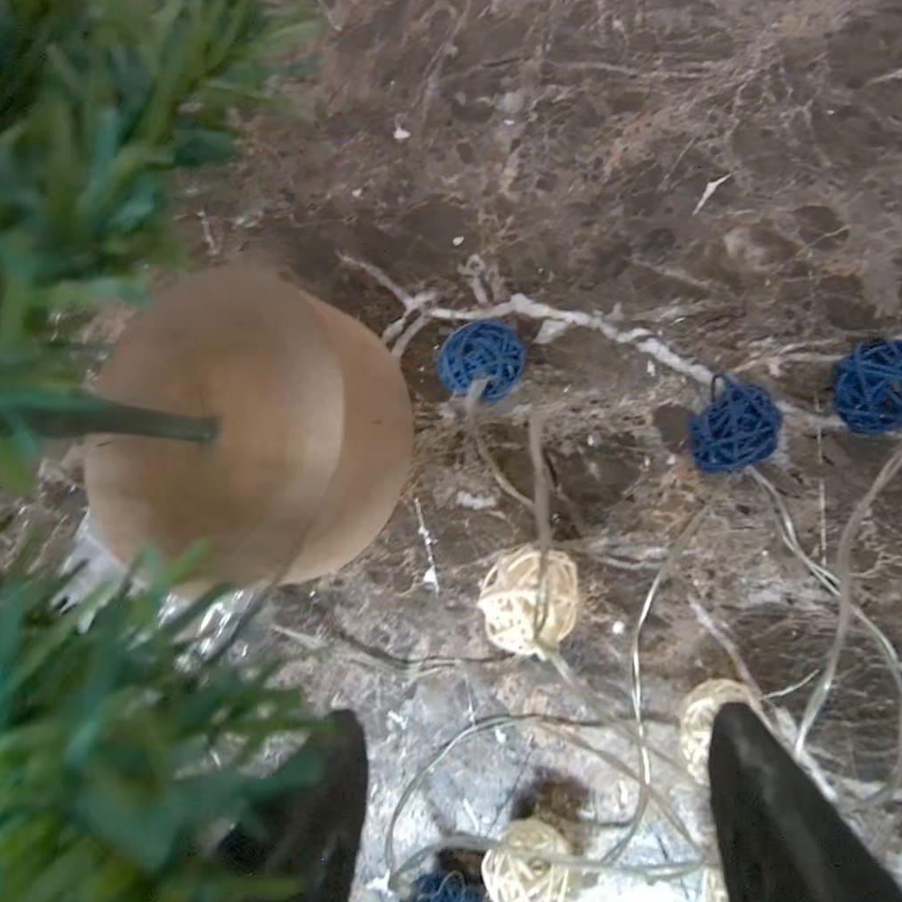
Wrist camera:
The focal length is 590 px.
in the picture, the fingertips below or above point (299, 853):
above
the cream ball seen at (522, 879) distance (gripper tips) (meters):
0.132
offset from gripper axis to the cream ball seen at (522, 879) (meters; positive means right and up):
(-0.005, -0.124)
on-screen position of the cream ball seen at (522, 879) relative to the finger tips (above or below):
below
